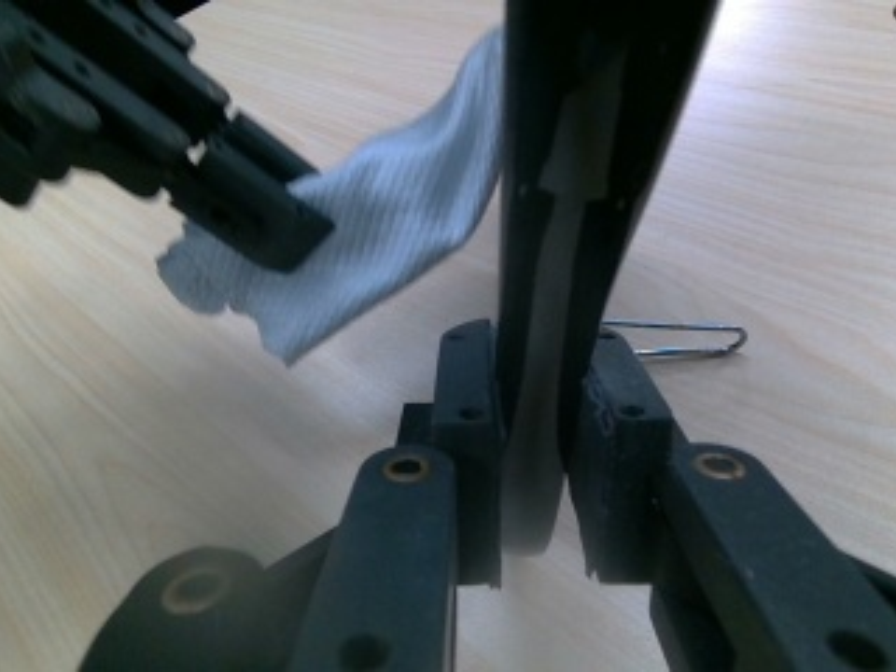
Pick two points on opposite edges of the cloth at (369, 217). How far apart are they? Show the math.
Real size ≈ 3.8 cm
Edge pixels: (337, 165), (410, 281)
Size in pixels = √((410 - 337)² + (281 - 165)²) = 137 px
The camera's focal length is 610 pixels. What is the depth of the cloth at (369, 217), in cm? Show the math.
Depth = focal length × real size / size in pixels = 610 × 3.8 / 137 = 16.9 cm
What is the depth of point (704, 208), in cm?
26.4
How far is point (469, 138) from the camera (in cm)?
16.8
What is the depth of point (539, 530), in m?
0.115
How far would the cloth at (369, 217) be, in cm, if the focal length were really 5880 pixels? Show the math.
Depth = focal length × real size / size in pixels = 5880 × 3.8 / 137 = 163.1 cm
